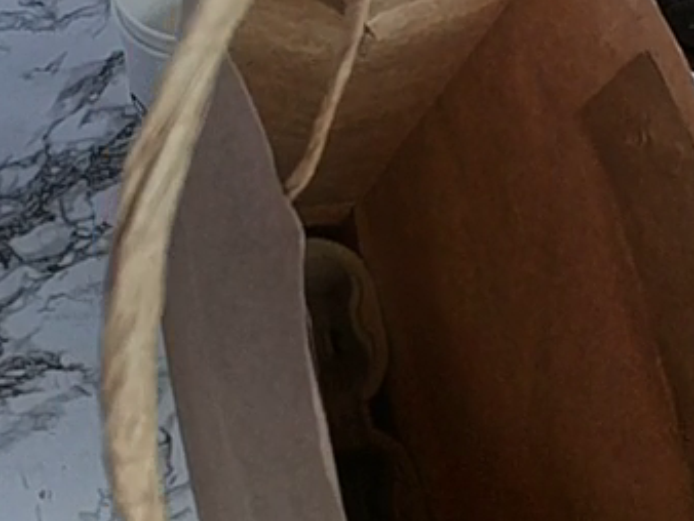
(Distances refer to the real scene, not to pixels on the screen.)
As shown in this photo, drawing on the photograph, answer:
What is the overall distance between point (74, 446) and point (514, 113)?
306mm

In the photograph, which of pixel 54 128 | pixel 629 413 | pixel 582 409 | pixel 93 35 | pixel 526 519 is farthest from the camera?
pixel 93 35

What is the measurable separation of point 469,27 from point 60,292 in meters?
0.297

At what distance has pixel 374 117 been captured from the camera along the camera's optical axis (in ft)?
0.932

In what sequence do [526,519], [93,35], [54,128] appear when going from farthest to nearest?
[93,35] → [54,128] → [526,519]

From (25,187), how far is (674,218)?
1.266 ft

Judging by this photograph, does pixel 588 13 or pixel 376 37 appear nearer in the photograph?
pixel 588 13

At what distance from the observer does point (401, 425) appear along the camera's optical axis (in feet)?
1.240

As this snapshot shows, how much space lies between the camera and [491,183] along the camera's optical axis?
0.852 feet

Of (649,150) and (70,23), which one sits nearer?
(649,150)

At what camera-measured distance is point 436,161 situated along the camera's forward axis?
29.8cm

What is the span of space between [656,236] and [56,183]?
0.369m

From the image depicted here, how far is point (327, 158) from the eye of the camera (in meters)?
0.314

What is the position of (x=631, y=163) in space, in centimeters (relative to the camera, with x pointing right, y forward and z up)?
(8.3, 19.0, 2.8)

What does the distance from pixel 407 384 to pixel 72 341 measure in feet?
0.657

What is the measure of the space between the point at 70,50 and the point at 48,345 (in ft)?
0.690

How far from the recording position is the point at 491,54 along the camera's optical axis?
0.786 feet

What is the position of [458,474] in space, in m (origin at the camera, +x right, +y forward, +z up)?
(0.053, 0.323, -0.104)

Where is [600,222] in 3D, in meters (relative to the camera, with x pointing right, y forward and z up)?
(0.080, 0.208, 0.011)

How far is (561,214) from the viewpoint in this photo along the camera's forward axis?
0.225 m

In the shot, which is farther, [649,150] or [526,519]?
[526,519]

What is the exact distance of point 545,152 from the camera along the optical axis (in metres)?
0.227

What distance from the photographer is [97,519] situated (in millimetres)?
367
